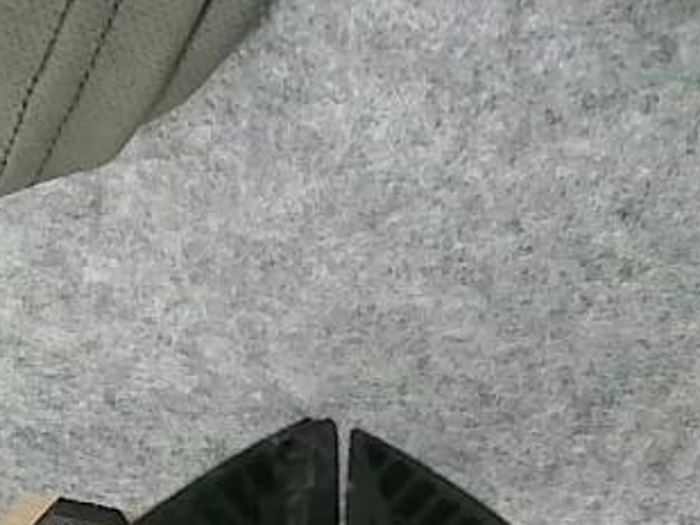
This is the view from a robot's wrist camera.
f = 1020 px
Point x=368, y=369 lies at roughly 8.4 in from the camera.
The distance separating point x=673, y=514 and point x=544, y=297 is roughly 2.6 in.
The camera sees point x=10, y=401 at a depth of 9.1 in.
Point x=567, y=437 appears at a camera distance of 8.5 in.
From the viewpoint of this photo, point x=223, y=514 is 4.4 in away.
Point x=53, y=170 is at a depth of 7.7 in.
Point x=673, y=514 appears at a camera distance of 8.9 in.
